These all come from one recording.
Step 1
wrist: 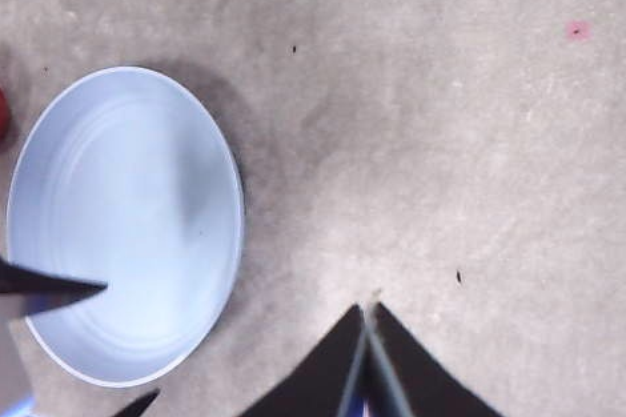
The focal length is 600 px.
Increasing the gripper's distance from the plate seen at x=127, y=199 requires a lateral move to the right.
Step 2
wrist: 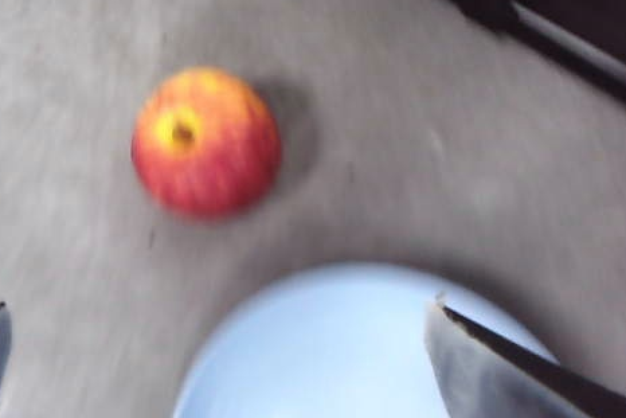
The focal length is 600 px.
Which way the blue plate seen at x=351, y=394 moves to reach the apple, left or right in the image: left.
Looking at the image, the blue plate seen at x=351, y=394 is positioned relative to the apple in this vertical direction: down.
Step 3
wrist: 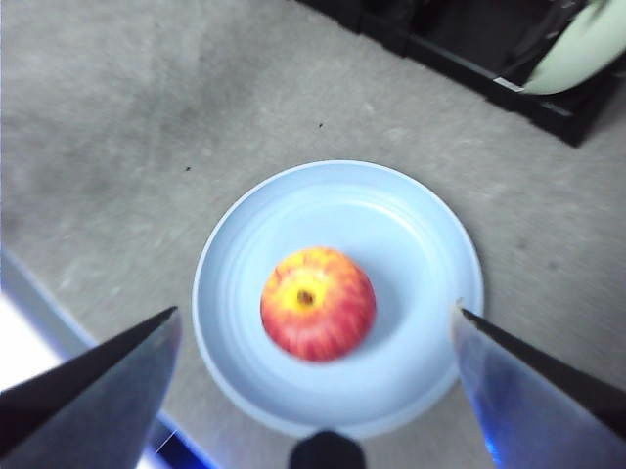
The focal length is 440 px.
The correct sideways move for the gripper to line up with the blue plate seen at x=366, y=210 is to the right.
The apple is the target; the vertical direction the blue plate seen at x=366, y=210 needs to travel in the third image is down.
